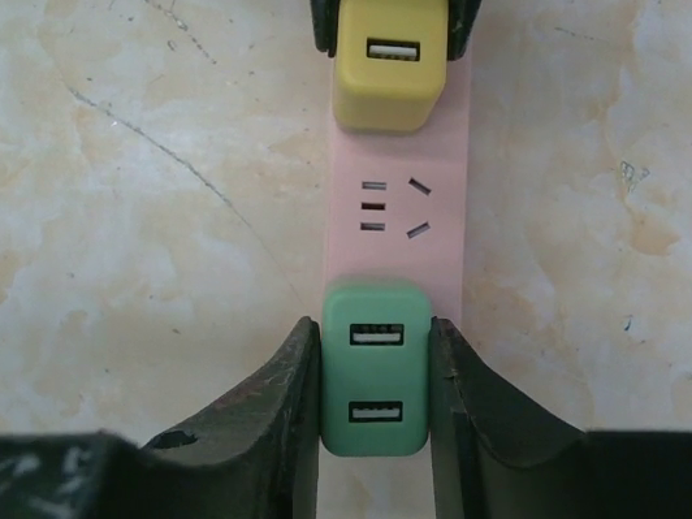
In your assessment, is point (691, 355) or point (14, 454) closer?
point (14, 454)

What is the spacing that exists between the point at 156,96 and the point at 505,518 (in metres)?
0.19

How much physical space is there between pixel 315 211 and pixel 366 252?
0.117 ft

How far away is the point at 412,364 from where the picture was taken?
12.9cm

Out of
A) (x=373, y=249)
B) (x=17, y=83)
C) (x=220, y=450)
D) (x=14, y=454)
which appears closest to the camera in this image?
(x=14, y=454)

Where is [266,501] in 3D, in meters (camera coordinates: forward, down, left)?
(0.064, 0.027, 0.009)

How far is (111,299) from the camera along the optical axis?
0.20 meters

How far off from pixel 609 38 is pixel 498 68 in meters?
0.04

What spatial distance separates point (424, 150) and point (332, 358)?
78 millimetres

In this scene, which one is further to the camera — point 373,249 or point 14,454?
point 373,249

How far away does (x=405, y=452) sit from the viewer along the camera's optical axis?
130 millimetres

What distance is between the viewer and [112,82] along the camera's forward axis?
19.9 centimetres

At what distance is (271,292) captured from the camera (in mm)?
202

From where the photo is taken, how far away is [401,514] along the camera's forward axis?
0.20m

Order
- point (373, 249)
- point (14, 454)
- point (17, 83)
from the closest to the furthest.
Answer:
point (14, 454)
point (373, 249)
point (17, 83)

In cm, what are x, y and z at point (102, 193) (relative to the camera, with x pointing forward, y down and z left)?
(19.9, -2.3, 8.2)

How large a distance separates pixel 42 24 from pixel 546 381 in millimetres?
217

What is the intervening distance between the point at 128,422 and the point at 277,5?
0.15 metres

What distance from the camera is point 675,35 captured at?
0.20 m

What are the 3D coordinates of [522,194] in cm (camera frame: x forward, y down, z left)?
(20.3, -2.4, -6.5)

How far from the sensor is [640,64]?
204 millimetres

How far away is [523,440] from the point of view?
0.07m

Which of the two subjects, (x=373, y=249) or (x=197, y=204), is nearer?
(x=373, y=249)
